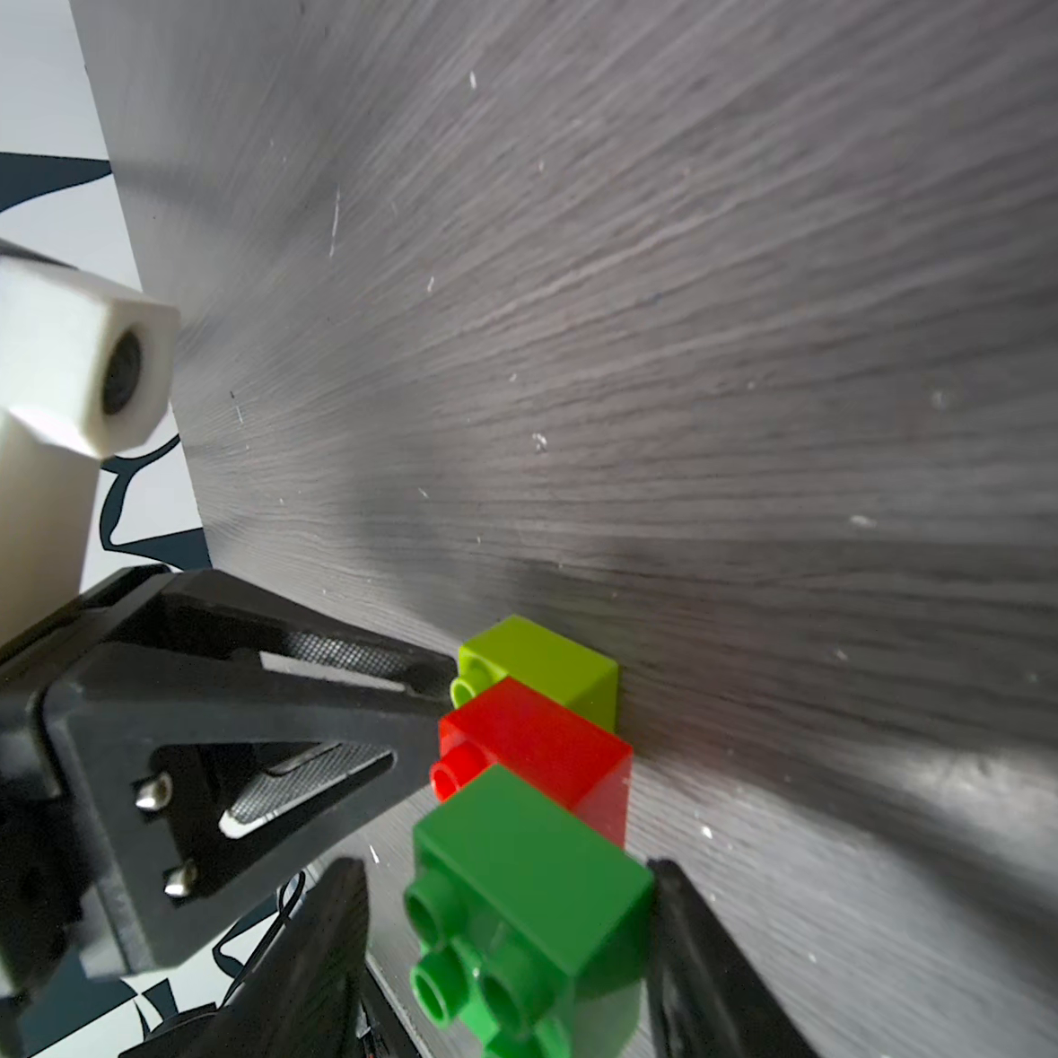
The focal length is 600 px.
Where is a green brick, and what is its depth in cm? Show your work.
Pixel: (525, 885)
Opposite edges: (410, 920), (651, 920)
Apparent size = 651 − 410 = 241 px
Physical size ≈ 3.5 cm
Depth = focal length × physical size ÷ apparent size = 600 × 3.5 ÷ 241 = 8.7 cm
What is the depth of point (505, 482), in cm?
15.0
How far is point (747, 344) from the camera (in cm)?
9.0
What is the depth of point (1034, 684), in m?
0.07
